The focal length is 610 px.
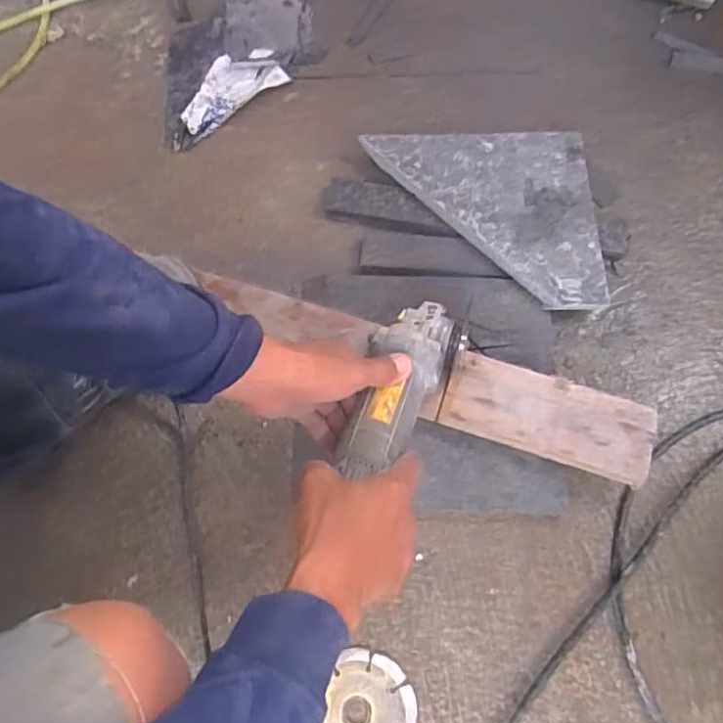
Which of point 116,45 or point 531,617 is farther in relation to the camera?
point 116,45

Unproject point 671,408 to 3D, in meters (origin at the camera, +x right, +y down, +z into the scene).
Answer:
(0.337, 0.051, 0.665)

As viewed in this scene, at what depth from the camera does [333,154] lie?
30.13 inches

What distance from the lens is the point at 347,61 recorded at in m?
0.814

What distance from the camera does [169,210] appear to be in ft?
2.490

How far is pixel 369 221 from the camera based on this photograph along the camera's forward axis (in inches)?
28.64

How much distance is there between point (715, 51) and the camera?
83.1cm

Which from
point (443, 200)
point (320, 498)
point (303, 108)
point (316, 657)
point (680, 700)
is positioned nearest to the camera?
point (316, 657)

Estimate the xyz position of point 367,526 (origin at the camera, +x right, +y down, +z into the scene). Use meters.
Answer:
(0.004, 0.117, 0.431)

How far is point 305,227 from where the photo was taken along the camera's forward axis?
0.732m

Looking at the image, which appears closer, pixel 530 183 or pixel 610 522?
pixel 610 522

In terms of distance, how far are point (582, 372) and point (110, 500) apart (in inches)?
20.77

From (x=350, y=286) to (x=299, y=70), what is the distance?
332 millimetres

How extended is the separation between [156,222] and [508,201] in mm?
429

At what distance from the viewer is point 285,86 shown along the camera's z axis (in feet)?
2.620

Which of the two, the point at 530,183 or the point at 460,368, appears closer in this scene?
the point at 460,368

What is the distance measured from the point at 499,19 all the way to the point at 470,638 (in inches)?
30.86

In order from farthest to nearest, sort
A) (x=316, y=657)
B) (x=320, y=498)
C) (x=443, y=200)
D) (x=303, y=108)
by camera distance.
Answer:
(x=303, y=108) > (x=443, y=200) > (x=320, y=498) > (x=316, y=657)

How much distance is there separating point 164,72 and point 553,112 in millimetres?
520

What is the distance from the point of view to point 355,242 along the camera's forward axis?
717 millimetres

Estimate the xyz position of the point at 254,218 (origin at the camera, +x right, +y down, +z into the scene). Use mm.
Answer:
(-131, -175, 739)

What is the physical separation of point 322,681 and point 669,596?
1.349 ft

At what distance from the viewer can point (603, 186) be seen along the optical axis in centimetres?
75.8
